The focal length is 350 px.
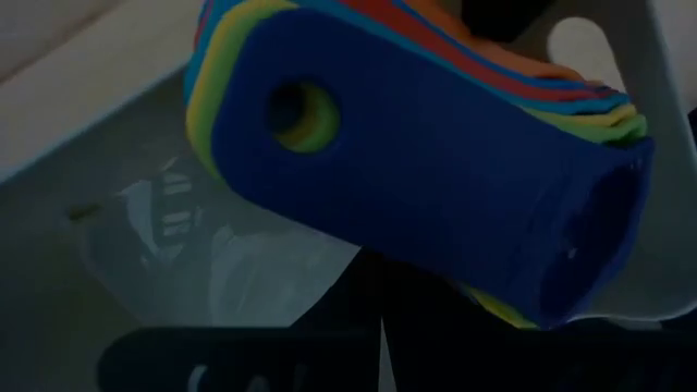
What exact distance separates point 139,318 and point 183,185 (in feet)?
0.21

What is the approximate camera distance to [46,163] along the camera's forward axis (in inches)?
5.43

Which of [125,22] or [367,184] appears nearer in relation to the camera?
[367,184]

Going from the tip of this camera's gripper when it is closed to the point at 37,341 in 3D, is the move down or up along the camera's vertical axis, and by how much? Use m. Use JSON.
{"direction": "down", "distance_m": 0.042}

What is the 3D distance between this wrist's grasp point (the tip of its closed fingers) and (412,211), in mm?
46

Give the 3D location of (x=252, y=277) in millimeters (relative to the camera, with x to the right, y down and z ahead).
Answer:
(-47, 37, 167)

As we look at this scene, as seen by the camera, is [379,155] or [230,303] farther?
[230,303]

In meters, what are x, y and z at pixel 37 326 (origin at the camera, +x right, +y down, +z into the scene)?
(-0.134, 0.054, 0.149)

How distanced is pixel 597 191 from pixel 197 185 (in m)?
0.14

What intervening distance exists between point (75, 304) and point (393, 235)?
15.7cm

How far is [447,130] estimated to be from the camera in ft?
0.20

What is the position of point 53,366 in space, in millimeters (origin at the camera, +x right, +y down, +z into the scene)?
(-132, 74, 155)

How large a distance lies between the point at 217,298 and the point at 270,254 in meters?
0.03

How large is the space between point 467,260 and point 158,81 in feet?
0.45

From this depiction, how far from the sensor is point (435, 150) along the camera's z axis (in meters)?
0.06

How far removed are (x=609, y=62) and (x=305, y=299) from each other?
7.96 inches

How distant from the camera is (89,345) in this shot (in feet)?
0.51

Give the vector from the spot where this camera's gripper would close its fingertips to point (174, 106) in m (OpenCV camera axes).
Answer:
(-0.082, -0.057, 0.034)

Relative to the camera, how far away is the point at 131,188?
0.15 m

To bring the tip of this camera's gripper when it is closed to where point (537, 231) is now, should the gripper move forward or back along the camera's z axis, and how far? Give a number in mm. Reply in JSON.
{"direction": "back", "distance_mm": 31}

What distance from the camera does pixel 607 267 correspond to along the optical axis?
92 millimetres

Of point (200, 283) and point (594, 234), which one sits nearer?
point (594, 234)

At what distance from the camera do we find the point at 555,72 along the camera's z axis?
0.09 meters

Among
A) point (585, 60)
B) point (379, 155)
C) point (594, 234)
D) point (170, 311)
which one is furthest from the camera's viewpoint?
point (585, 60)

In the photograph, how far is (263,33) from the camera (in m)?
0.05

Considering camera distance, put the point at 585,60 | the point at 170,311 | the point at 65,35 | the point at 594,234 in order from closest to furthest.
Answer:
the point at 594,234 < the point at 65,35 < the point at 170,311 < the point at 585,60

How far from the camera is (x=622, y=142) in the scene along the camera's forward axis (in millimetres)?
85
